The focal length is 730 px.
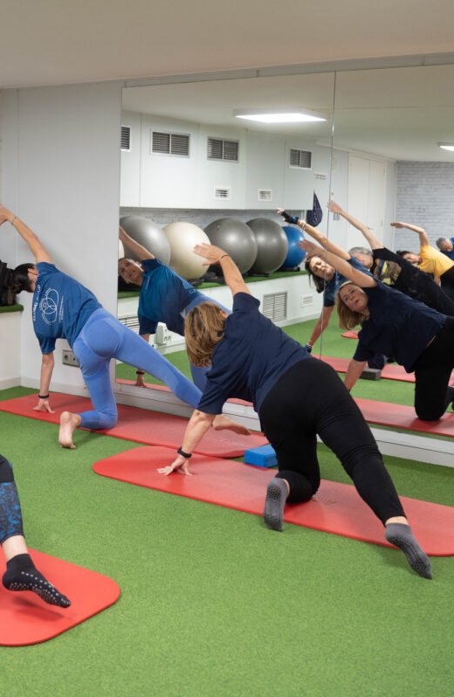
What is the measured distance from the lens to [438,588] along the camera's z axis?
2.68 meters

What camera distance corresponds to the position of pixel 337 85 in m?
4.07

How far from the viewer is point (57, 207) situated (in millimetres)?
5218

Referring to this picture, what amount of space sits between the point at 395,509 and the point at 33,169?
3738mm

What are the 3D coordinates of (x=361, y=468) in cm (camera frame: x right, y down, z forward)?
(52, 47, 285)

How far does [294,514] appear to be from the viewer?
3.28m

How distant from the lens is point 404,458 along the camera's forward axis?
4184 millimetres

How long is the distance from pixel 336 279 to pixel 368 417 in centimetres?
84

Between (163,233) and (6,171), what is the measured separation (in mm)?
1541

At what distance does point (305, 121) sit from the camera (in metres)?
4.20

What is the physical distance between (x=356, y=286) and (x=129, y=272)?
1.59 meters

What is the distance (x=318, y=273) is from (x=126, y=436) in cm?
150

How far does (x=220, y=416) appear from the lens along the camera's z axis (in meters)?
4.03

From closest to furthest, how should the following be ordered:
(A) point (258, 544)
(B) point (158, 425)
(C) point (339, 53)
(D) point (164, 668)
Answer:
(D) point (164, 668)
(A) point (258, 544)
(C) point (339, 53)
(B) point (158, 425)

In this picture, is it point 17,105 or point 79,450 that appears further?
point 17,105

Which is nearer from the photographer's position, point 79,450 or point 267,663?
point 267,663

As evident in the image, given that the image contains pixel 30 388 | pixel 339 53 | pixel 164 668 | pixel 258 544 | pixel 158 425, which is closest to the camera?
pixel 164 668

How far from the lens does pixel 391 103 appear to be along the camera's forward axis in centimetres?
396

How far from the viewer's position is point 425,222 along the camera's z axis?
13.3 ft

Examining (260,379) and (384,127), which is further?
(384,127)

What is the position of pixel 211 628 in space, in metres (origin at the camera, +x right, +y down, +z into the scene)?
(-0.05, 0.91, 2.38)

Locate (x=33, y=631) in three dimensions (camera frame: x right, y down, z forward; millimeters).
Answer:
(-603, 883, 2285)

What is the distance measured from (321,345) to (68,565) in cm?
212
